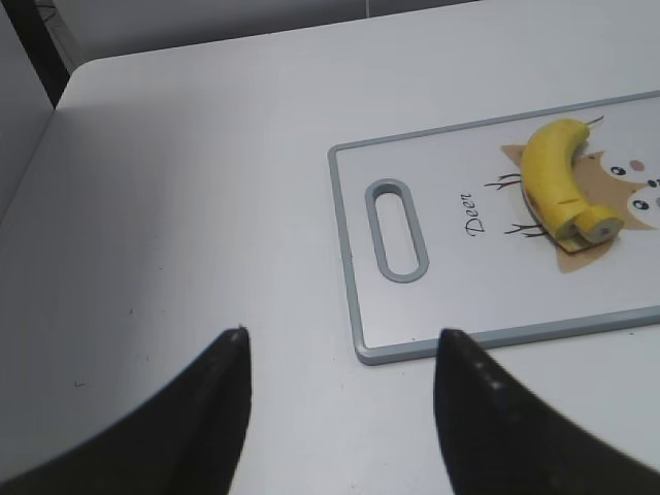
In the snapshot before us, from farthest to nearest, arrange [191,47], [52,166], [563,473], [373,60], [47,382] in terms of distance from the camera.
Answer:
[191,47]
[373,60]
[52,166]
[47,382]
[563,473]

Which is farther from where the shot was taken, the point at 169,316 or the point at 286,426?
the point at 169,316

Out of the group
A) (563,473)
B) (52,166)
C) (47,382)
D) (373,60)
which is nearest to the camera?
(563,473)

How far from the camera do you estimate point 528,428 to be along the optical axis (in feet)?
0.252

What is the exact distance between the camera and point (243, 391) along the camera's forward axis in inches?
4.39

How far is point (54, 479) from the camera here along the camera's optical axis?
0.063 meters

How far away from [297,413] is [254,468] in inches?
1.64

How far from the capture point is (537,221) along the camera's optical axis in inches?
16.01

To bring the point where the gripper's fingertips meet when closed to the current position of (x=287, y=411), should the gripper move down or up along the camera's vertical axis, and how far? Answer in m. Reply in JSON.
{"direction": "down", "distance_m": 0.086}

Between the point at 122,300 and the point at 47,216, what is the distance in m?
0.135

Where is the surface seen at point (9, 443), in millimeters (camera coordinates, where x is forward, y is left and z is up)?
(340, 216, -141)

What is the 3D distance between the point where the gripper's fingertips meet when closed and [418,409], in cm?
22.9

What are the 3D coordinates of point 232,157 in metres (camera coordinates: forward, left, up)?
(0.497, 0.099, 0.073)

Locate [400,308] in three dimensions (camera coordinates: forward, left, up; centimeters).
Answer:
(36.9, -4.9, -5.6)

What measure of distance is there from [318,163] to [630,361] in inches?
11.63

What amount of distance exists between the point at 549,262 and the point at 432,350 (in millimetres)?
115

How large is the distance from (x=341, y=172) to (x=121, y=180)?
21.4 centimetres

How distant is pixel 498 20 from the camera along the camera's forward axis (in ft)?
1.975

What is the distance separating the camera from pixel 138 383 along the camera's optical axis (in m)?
0.358

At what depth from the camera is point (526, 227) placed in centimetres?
40.3

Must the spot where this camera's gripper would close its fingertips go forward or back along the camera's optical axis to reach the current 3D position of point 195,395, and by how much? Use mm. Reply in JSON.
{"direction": "back", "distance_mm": 33}

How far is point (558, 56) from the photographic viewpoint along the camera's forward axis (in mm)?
548

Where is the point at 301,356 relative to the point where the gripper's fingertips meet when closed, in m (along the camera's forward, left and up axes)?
(0.239, 0.025, -0.056)

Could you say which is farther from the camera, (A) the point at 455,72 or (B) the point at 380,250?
(A) the point at 455,72

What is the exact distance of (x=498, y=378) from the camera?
0.092 m

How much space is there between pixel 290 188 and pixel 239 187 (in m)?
0.048

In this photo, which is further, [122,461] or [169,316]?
[169,316]
